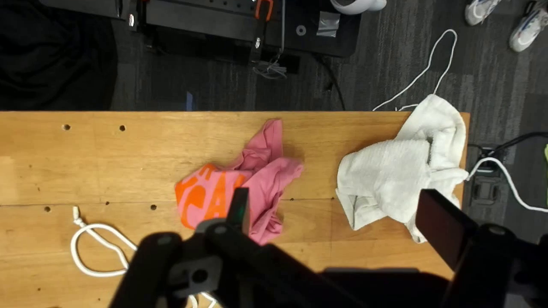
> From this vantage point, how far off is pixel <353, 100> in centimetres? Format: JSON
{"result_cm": 144}
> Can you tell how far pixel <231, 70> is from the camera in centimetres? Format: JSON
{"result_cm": 135}
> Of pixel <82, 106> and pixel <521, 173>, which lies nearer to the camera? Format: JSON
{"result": "pixel <82, 106>"}
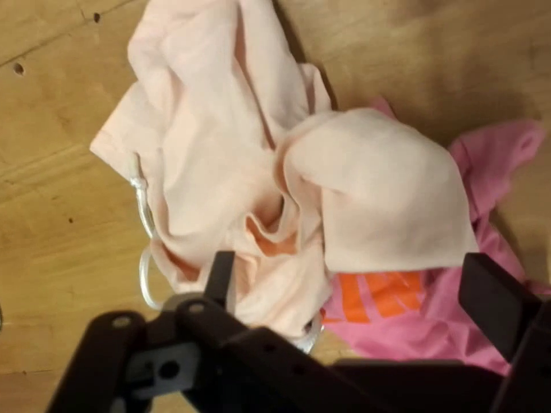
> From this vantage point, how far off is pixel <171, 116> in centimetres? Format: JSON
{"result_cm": 28}
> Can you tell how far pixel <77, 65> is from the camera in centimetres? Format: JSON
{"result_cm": 32}
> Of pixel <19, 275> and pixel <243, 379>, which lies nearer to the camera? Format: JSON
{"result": "pixel <243, 379>"}
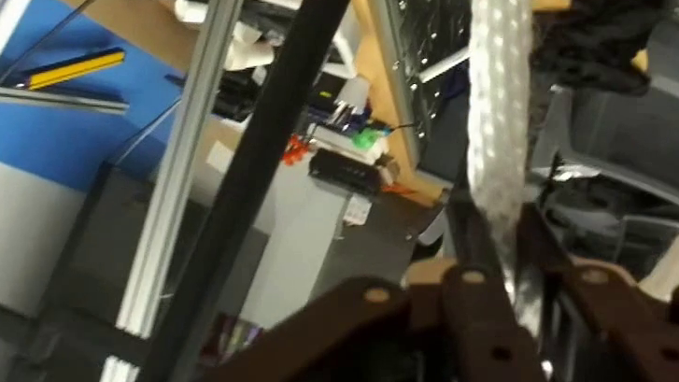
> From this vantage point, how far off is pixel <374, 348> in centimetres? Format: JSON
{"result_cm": 12}
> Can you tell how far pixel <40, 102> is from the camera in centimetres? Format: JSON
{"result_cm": 173}
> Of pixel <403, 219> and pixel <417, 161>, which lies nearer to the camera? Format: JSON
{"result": "pixel <417, 161>"}
